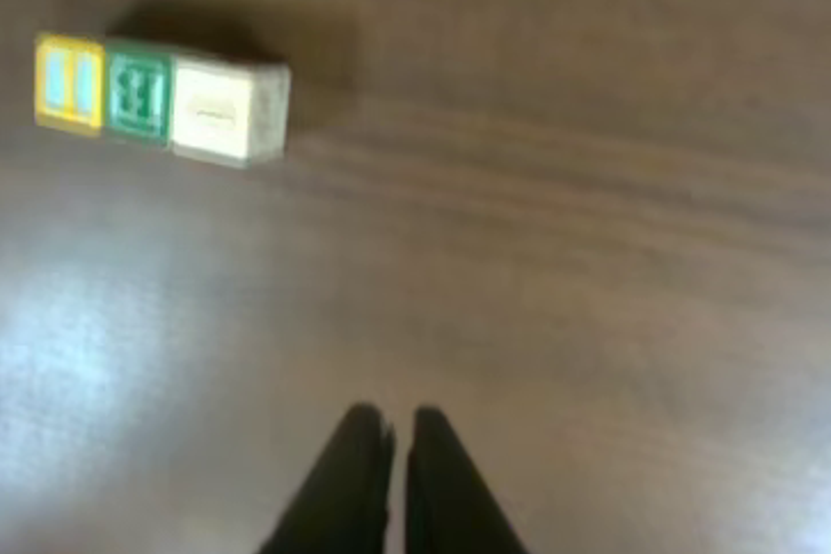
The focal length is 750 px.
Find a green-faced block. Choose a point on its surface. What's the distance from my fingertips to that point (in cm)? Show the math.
Where the fingertips would meet: pixel (390, 441), depth ~ 9.5 cm
Green-faced block: pixel (140, 67), depth ~ 26.4 cm
Forward = object depth - fingertip depth = 26.4 - 9.5 = 16.9 cm
Right of the fingertips ~ -8.9 cm
Down from the fingertips ~ -7.1 cm
Total distance = sqrt(forward**2 + right**2 + down**2) = sqrt(16.9**2 + (-8.9)**2 + (-7.1)**2) = 20.4 cm
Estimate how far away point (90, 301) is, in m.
0.331
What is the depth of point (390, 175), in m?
0.274
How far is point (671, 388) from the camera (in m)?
0.254
